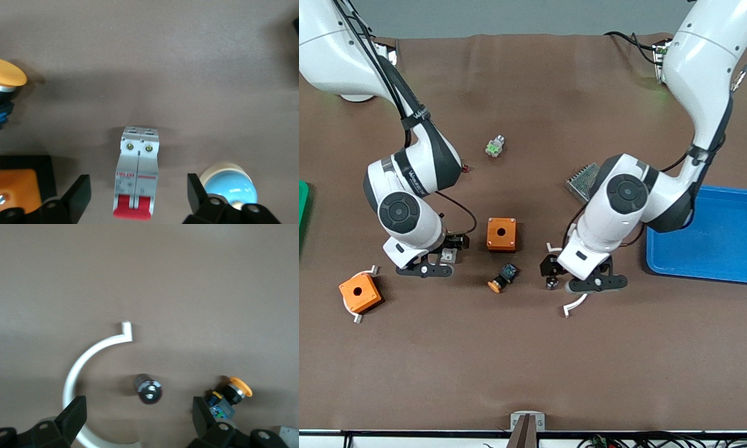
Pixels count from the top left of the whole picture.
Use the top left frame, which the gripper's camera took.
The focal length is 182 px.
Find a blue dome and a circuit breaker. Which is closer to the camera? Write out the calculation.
Blue dome: at (231, 184), depth ≈ 19.2 cm
Circuit breaker: at (137, 179), depth ≈ 14.8 cm
Comparison: 14.8 < 19.2
Closer: circuit breaker
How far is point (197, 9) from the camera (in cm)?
17.3
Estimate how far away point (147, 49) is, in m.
0.183
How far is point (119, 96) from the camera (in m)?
0.195
